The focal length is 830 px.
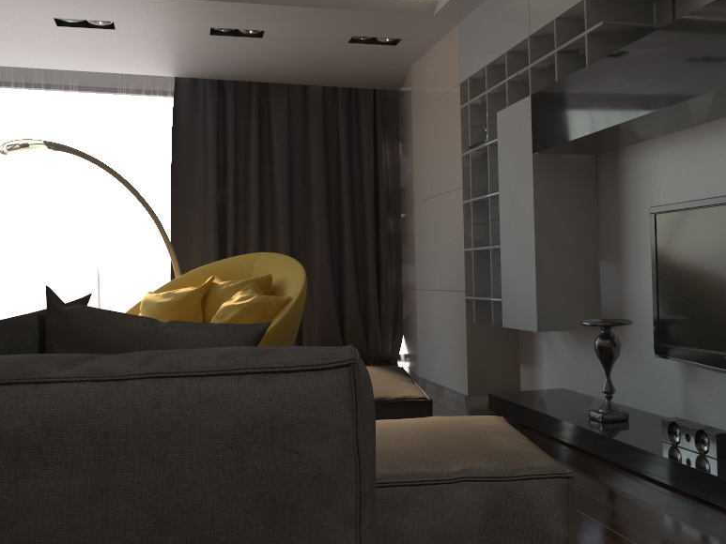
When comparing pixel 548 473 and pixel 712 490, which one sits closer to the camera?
pixel 548 473

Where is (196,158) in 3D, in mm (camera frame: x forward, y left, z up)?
(7145, 1410, 975)

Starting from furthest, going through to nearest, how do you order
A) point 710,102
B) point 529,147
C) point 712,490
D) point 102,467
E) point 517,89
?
point 517,89 → point 529,147 → point 710,102 → point 712,490 → point 102,467

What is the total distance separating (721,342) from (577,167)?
1.50 meters

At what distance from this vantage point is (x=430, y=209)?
6.20 m

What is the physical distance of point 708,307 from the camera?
3.32 m

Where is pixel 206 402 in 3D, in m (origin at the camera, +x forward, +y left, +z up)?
(1.47, 0.27, -0.23)

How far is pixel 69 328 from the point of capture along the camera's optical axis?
1.76m

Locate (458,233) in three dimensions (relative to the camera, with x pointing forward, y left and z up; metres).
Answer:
(5.59, -0.65, 0.27)

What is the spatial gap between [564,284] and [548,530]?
2.76m

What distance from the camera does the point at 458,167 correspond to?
18.2 ft

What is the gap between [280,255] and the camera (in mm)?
5764

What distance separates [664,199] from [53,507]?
320 centimetres

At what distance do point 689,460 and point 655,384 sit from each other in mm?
999

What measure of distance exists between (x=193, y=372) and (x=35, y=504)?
1.08ft

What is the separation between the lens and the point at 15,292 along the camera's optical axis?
277 inches

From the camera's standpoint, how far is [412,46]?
604 centimetres

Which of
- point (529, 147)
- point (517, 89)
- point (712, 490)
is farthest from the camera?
point (517, 89)

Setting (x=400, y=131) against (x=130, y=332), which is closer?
(x=130, y=332)

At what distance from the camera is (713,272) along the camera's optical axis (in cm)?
328

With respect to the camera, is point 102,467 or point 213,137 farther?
point 213,137

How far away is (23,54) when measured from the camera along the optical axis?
20.4ft

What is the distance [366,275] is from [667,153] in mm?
4087
